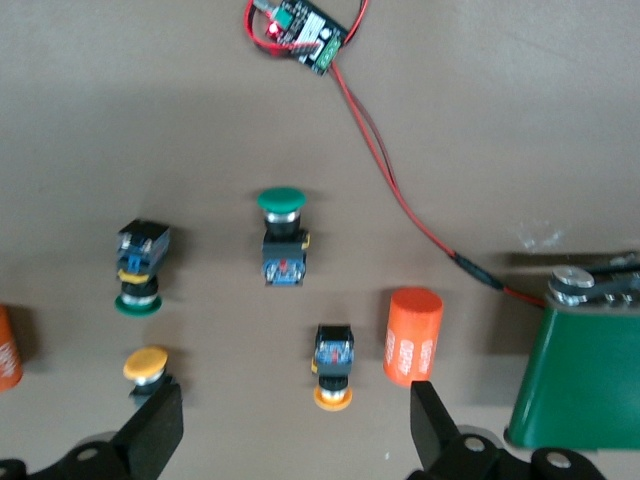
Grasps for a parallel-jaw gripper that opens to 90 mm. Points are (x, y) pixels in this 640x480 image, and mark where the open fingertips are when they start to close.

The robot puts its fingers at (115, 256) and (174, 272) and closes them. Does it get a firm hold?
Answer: Yes

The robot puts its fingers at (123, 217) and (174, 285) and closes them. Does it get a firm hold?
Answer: Yes

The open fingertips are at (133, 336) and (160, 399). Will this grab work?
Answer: Yes

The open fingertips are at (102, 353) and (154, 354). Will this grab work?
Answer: No

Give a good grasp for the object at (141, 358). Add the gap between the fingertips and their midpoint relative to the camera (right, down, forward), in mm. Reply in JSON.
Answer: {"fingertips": [[136, 332], [166, 396]], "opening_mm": 84, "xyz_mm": [-173, 122, 389]}

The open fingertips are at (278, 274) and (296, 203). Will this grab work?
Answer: No

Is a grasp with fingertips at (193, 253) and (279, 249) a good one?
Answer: No

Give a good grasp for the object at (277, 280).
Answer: [[253, 235], [321, 233]]

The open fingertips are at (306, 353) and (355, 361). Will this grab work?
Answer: Yes

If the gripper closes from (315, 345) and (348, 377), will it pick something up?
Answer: No

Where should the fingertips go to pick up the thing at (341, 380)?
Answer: [[306, 362], [358, 361]]

